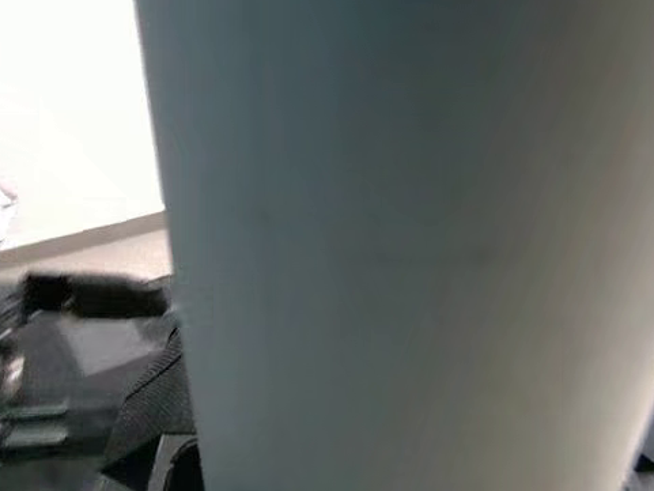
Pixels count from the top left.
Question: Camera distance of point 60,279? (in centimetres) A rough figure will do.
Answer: Approximately 27 centimetres.

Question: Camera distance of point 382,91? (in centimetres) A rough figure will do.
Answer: Approximately 4 centimetres.

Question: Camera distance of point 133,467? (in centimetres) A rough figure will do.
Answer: Approximately 7 centimetres.

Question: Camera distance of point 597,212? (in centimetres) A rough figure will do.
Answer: Approximately 4 centimetres.

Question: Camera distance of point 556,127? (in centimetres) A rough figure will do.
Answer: Approximately 4 centimetres.

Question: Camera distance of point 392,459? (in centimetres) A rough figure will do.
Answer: Approximately 6 centimetres.

